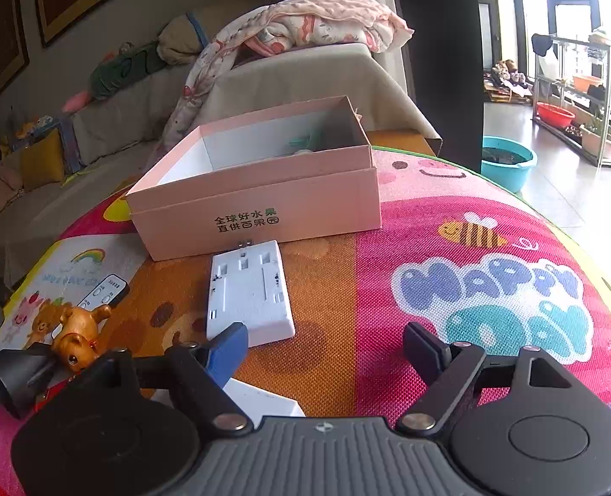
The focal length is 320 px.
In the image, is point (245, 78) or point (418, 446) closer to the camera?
point (418, 446)

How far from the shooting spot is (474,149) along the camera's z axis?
94.6 centimetres

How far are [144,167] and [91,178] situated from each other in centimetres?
28.5

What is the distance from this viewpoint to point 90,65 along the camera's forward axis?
114.0cm

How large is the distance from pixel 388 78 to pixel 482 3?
133.19 inches

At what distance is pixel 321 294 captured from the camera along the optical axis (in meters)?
0.195

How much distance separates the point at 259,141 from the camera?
0.386 metres

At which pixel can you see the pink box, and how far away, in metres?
(255,203), 0.226 metres

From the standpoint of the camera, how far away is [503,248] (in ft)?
0.629

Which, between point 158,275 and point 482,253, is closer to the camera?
point 482,253

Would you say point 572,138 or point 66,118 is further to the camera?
point 572,138

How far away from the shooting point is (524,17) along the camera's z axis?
81.04 inches

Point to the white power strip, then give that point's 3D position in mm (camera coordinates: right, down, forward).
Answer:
[249, 293], at (-33, 26, 183)

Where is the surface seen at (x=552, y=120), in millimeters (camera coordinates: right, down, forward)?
(1807, -964, 1690)

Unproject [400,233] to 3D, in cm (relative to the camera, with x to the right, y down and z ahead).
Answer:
(7.0, -1.1, 22.6)

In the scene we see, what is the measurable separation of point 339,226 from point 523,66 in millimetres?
3673

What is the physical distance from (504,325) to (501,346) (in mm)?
15

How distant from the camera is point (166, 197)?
0.227 meters

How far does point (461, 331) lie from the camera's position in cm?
15.0
